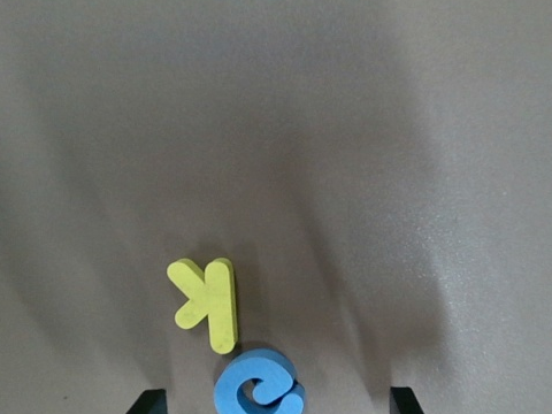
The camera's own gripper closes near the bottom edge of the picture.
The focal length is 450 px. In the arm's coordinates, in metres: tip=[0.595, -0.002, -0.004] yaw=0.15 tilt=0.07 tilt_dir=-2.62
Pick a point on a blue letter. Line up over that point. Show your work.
Blue letter: at (260, 395)
Spot straight below the gripper: (277, 408)
Error right in the image: about -0.006 m
Error up in the image: about 0.007 m
Image right, in the arm's axes = (cos(yaw), sin(yaw)) = (cos(0.15), sin(0.15)) = (0.989, 0.149)
Image up, in the arm's axes = (-sin(yaw), cos(yaw)) = (-0.149, 0.989)
Move = error right * image right + error up * image up = -0.006 * (0.989, 0.149) + 0.007 * (-0.149, 0.989) = (-0.007, 0.006) m
Target = tip + move = (0.595, -0.002) + (-0.007, 0.006) = (0.588, 0.004) m
Distance to move = sqrt((-0.007)^2 + 0.006^2) = 0.009 m
Lined up already (within 0.02 m)? 0.009 < 0.02, so yes
